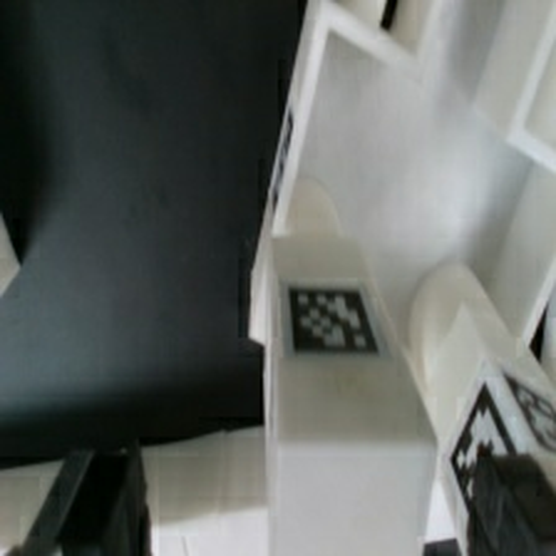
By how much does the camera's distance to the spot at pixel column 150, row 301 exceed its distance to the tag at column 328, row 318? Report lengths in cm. 7.3
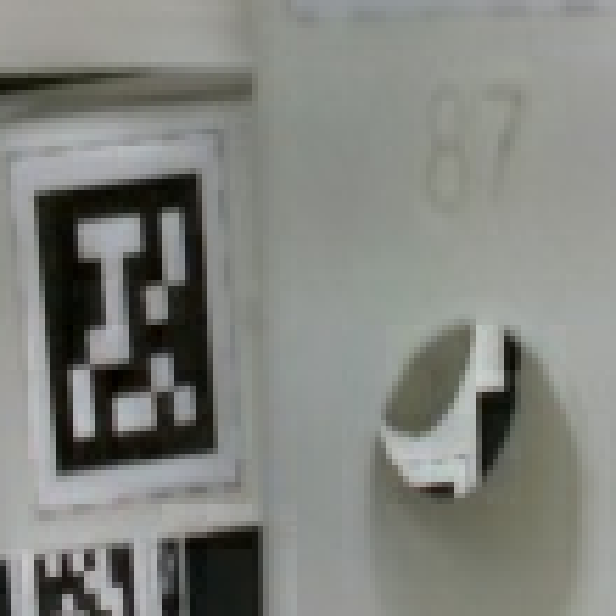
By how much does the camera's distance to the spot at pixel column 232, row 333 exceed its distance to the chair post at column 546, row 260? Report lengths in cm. 5.1
